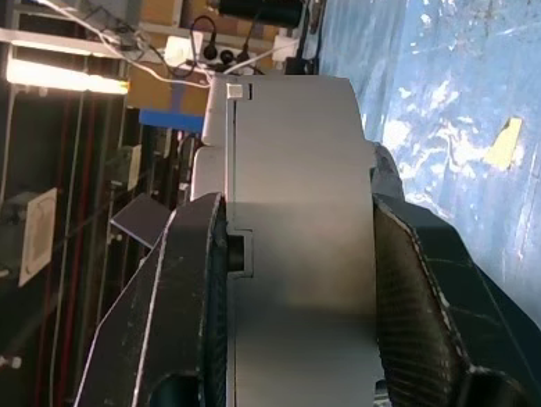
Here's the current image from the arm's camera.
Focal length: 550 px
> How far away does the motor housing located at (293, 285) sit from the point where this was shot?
9.0cm
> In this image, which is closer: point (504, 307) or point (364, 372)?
point (504, 307)
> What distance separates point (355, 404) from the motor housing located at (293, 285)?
2.5cm
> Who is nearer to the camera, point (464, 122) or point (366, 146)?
point (366, 146)
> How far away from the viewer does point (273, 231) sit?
9.0cm
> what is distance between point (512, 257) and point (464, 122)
9.1cm
